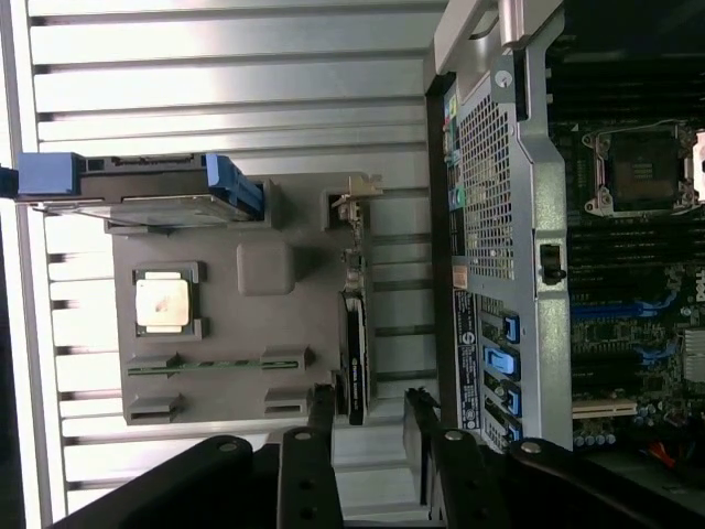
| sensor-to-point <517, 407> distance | 9.1 inches |
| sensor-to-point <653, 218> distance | 14.2 inches |
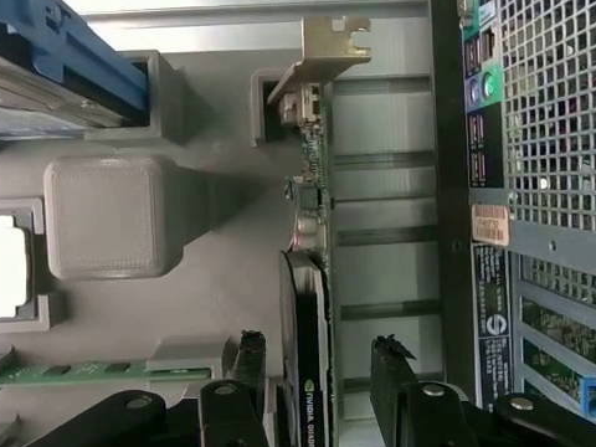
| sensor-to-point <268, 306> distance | 10.1 inches |
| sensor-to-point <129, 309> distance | 9.9 inches |
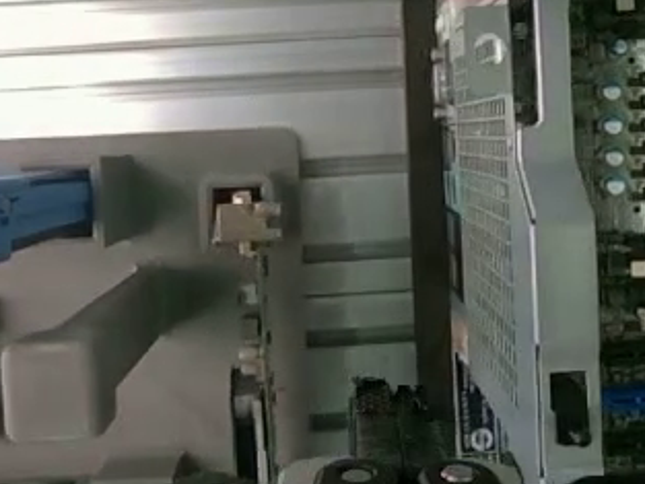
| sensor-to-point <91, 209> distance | 13.1 inches |
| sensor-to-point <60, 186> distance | 11.9 inches |
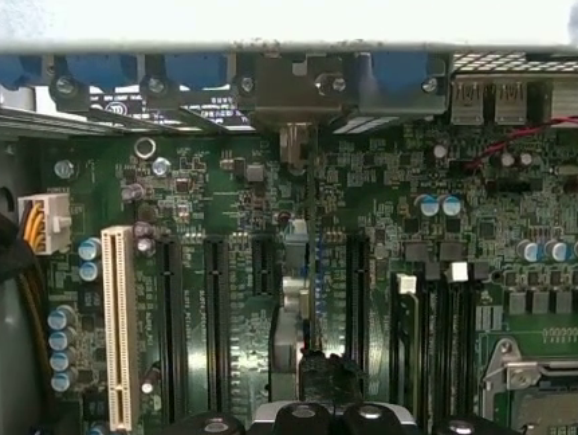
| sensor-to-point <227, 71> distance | 4.4 inches |
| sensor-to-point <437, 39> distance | 3.0 inches |
